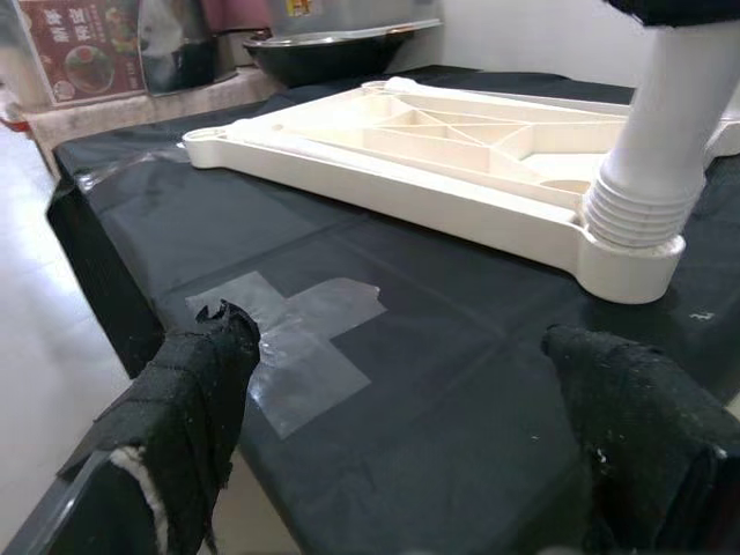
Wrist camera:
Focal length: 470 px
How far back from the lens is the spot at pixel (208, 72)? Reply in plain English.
In camera coordinates, the spot at pixel (208, 72) has a depth of 106.1 centimeters.

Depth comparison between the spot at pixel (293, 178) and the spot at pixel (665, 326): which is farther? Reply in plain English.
Comparing how far the spot at pixel (293, 178) and the spot at pixel (665, 326) are from the camera, the farther is the spot at pixel (293, 178).

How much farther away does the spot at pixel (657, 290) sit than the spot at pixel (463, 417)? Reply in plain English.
The distance from the camera to the spot at pixel (657, 290) exceeds that to the spot at pixel (463, 417) by 5.6 centimeters.

